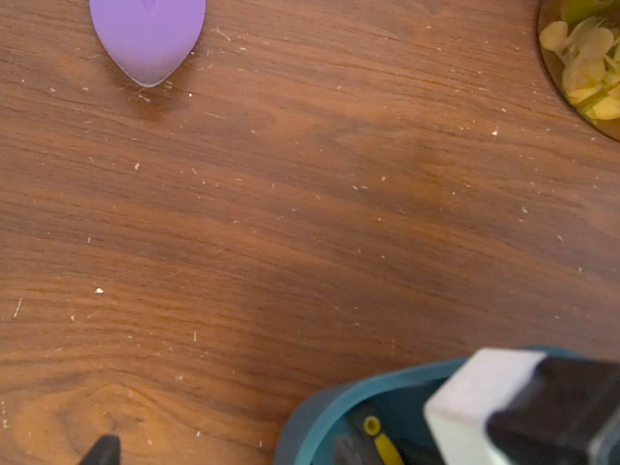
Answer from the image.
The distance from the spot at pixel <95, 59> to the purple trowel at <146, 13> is 1.7 inches.
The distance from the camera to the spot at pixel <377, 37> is 11.4 inches.
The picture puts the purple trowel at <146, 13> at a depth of 8.8 inches.
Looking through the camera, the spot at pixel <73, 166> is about 7.7 inches away.
